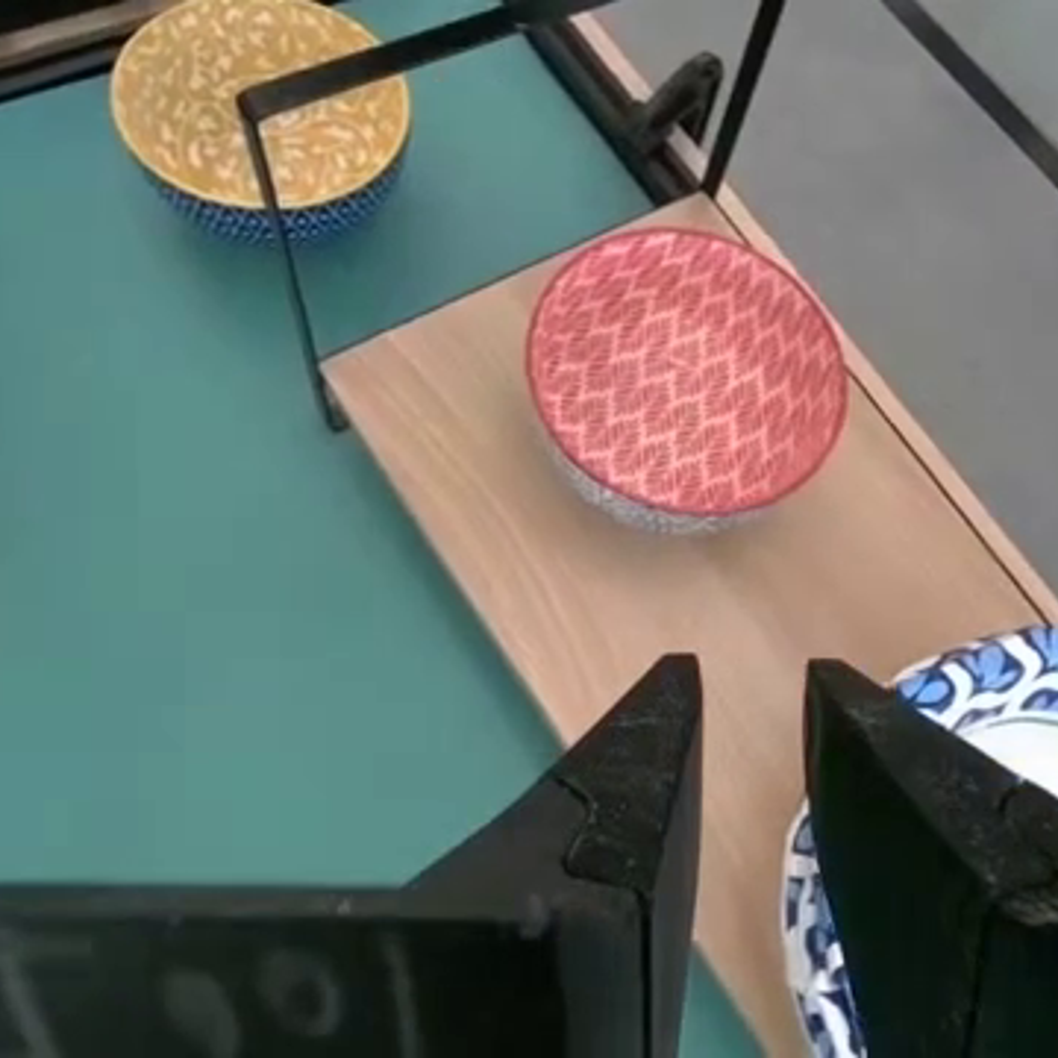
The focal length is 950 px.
Going from the red bowl at (x=686, y=357) to the yellow bowl at (x=180, y=48), what are the camera-frame left/right, up/down and forward/back distances? (in cm)

Left: 20.8 cm / up: 13.0 cm / forward: 1.0 cm

From this view, does the red bowl at (x=686, y=357) appear narrower than 20 cm?

Yes

